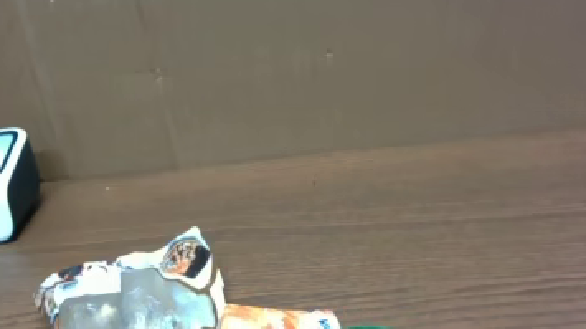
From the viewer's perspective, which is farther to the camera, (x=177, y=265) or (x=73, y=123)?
(x=73, y=123)

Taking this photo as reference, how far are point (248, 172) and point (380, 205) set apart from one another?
6.54 inches

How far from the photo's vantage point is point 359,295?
0.40 m

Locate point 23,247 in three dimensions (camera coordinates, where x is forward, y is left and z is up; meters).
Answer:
(0.510, 0.275, -0.084)

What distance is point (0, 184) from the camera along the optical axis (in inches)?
20.01

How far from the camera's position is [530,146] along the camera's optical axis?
0.59 meters

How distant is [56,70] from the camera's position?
599 millimetres

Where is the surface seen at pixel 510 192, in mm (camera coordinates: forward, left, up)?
(514, -192, -26)

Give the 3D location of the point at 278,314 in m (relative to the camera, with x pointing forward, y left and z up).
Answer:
(0.339, 0.010, -0.095)

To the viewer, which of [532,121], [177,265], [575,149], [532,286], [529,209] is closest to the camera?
[532,286]

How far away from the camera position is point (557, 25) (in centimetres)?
57.8

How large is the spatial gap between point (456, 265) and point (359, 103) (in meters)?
0.24

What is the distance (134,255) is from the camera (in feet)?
1.40

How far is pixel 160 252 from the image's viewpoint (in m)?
0.44

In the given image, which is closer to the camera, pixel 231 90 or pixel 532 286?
pixel 532 286

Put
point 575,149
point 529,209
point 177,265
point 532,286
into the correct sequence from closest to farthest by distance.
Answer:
point 532,286, point 177,265, point 529,209, point 575,149

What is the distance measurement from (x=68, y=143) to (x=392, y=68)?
1.289 ft

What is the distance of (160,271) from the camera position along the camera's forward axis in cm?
40.9

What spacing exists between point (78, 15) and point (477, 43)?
42.7 cm

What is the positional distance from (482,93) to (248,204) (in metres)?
0.28

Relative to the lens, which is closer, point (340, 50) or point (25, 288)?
point (25, 288)

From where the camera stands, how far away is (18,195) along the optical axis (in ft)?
1.77

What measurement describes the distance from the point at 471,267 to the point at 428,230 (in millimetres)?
57
